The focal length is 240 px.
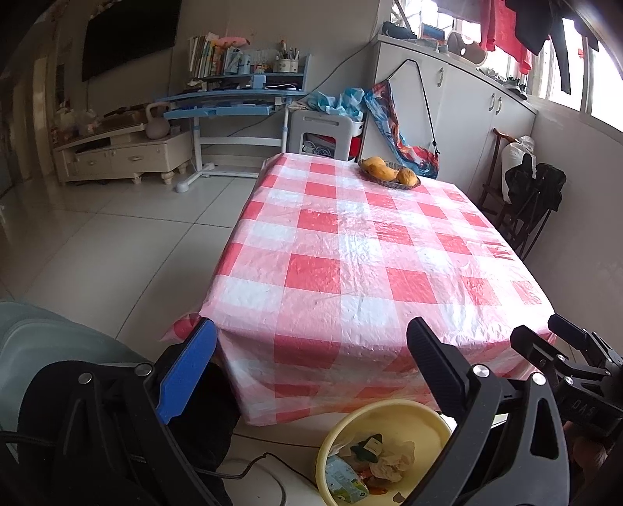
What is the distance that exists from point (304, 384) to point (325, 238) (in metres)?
0.183

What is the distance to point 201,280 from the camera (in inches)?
30.33

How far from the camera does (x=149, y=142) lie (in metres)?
1.124

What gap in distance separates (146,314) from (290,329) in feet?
2.224

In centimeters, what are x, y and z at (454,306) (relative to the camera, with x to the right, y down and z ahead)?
(16.4, 6.0, 23.2)

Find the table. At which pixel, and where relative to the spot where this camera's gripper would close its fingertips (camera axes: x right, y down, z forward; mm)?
(362, 249), offset (66, -39, 165)

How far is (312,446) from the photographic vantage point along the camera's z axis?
1.349 feet

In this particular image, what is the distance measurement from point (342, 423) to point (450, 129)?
4.866 feet

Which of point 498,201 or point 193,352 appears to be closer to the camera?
point 193,352

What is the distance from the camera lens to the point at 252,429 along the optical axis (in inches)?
16.75

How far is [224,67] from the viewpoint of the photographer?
105.9 centimetres

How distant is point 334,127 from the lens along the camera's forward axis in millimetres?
1125

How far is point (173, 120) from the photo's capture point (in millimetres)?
1255

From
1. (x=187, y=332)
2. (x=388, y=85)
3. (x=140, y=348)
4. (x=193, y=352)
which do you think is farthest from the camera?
(x=388, y=85)

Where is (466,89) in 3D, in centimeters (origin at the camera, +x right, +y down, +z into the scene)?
(90.3, -94.4, 91.2)

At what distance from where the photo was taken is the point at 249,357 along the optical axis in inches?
8.30

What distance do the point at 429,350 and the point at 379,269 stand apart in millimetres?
186

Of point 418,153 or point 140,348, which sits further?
point 418,153
